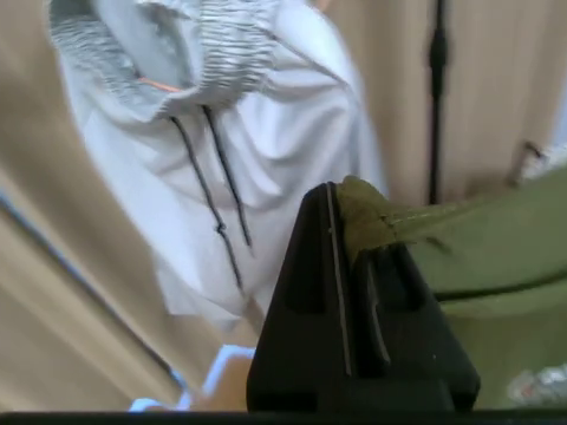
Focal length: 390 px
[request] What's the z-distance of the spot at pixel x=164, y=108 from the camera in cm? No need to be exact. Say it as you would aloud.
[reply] thirty centimetres
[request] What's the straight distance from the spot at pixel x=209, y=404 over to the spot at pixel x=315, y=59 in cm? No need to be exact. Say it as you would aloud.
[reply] one hundred five centimetres
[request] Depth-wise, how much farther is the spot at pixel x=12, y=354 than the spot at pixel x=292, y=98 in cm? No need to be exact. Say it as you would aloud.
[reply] fifty-one centimetres
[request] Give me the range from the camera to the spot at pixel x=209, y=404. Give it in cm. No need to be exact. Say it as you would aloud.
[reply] one hundred six centimetres
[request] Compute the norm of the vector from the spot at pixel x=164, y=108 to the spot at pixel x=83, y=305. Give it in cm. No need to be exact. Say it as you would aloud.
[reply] fifty-eight centimetres
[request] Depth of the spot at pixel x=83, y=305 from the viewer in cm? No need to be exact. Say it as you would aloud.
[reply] seventy-four centimetres
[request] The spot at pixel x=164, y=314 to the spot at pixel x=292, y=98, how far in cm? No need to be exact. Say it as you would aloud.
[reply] seventy-four centimetres
